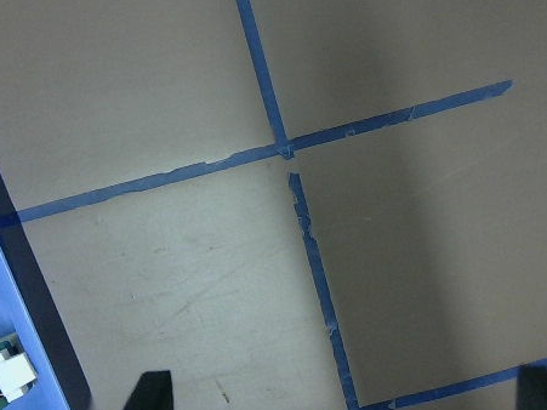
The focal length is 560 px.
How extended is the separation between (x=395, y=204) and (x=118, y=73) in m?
0.239

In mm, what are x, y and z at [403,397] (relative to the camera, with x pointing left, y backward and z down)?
(-112, -488, 165)

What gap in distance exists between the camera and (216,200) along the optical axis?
450 mm

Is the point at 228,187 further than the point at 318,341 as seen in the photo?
No

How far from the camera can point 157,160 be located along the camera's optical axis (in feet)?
1.453

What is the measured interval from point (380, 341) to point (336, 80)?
0.721 ft

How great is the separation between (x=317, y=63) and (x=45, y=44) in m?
0.205

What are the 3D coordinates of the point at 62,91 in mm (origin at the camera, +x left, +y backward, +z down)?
(160, -431, -86)

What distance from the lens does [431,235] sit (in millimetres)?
456

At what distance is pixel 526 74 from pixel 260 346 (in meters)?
0.307

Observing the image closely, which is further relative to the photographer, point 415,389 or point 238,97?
point 415,389

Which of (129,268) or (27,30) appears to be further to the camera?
(129,268)

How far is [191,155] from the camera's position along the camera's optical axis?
44.2 cm

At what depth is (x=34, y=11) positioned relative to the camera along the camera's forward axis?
418 mm

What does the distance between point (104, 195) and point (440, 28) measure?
29.1cm

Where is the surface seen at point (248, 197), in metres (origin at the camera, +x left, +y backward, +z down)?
(0.020, -0.449, -0.006)

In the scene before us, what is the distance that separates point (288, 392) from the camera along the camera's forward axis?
1.596 feet

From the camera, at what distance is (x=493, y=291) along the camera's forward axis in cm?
46.7

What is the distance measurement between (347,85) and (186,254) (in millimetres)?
186

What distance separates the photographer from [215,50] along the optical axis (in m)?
0.424

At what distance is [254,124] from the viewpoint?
0.436 metres
